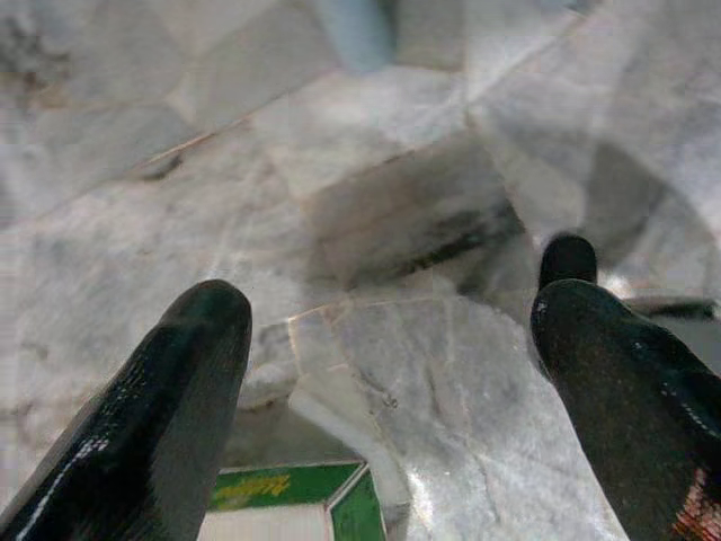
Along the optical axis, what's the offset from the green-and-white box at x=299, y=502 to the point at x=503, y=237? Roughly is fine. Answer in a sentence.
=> It's 4 inches farther away.
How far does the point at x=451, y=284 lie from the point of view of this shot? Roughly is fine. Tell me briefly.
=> Maybe 25 inches.
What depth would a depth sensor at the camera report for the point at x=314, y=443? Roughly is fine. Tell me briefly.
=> Maybe 26 inches.
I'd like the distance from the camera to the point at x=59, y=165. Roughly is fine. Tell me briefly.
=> Approximately 33 inches.
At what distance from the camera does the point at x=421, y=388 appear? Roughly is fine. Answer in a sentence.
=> I'd estimate 25 inches.
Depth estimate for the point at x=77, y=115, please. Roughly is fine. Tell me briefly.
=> About 33 inches.
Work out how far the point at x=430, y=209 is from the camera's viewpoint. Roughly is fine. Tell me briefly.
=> Looks like 25 inches.
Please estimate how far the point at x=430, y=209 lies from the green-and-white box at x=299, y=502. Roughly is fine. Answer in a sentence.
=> They're about 16 inches apart.
